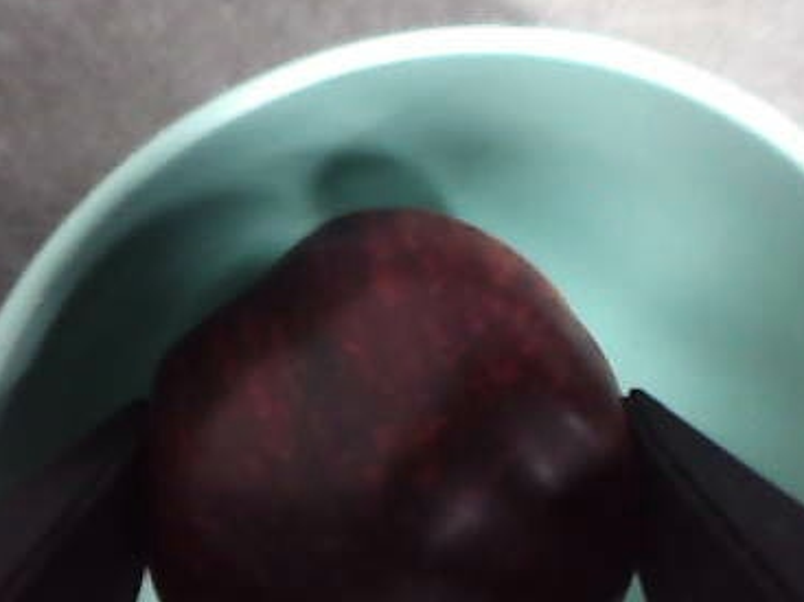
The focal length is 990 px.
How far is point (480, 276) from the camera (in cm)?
11.1
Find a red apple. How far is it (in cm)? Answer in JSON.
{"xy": [393, 495], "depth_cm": 9.8}
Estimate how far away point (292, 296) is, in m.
0.111
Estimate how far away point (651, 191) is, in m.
0.139
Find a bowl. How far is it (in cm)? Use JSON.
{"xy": [750, 287], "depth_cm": 13.9}
